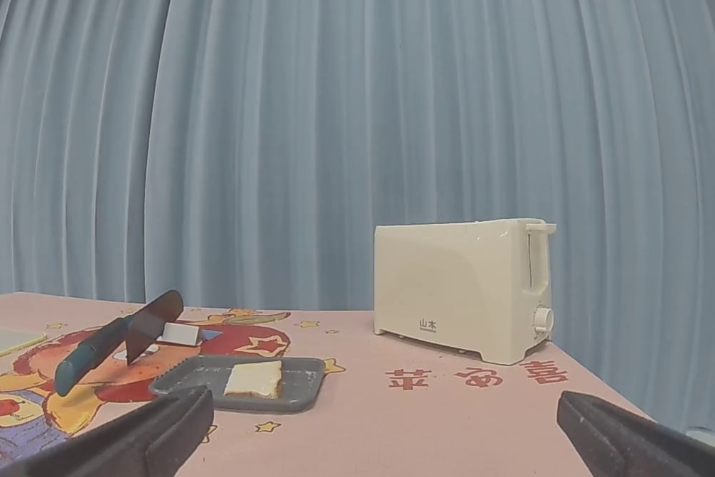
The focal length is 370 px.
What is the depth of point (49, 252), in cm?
127.6
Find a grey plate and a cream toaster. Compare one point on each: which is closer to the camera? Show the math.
Grey plate: at (210, 371), depth ≈ 36.1 cm
Cream toaster: at (456, 283), depth ≈ 42.6 cm
Comparison: 36.1 < 42.6
Answer: grey plate
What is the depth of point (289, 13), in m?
1.252
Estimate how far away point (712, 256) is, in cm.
111.3
